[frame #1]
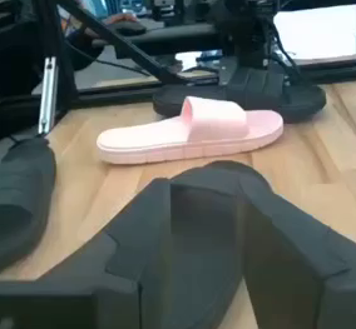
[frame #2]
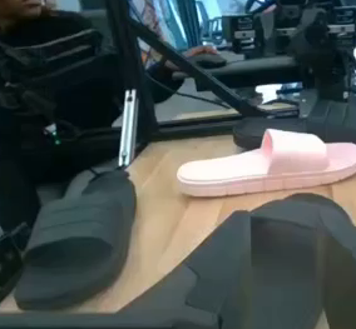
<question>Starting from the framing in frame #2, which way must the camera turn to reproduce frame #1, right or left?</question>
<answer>right</answer>
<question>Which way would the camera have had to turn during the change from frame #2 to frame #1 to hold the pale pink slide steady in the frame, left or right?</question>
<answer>left</answer>
